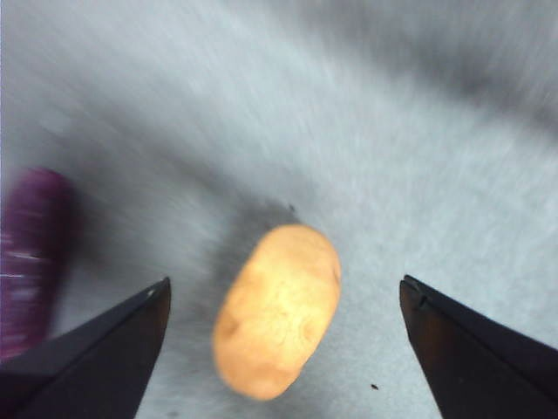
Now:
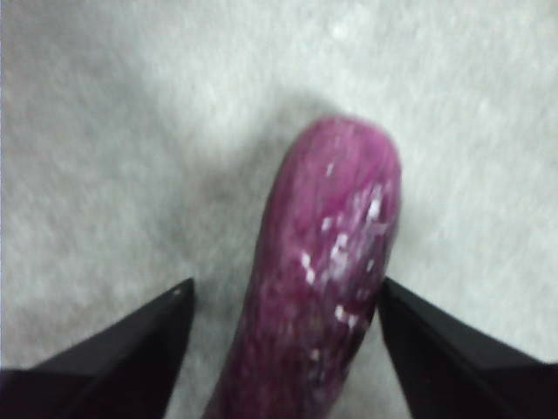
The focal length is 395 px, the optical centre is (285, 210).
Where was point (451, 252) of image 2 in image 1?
[140, 219]
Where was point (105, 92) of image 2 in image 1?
out of view
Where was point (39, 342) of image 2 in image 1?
out of view
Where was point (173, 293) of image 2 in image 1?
on the gripper
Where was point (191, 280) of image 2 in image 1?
on the gripper
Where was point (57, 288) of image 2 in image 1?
out of view
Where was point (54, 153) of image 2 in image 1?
out of view
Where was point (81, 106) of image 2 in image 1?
out of view
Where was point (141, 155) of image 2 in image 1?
out of view
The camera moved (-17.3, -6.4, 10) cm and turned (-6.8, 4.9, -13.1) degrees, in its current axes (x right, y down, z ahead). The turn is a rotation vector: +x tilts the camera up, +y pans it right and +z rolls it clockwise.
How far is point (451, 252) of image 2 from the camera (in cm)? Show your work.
Match in image 1: (140, 219)
Lens distortion: small
With the camera's turn undone = (140, 219) rotated by (6.8, -4.9, 13.1) degrees = (106, 133)
Shift in x = 106 - 451 = -345 px
Pixels from centre = 106 - 285 = -179 px
Depth = (focal length · move right - pixels from centre · move ahead) / shift = (395 · (-17.3) - (-179) · 10) / (-345) = (-6833.5 - (-1790)) / (-345) = -5043.5 / (-345) = 14.6 cm
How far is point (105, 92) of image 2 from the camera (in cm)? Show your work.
Match in image 1: out of view, so can't triangulate
Depth ≈ 13.9 cm
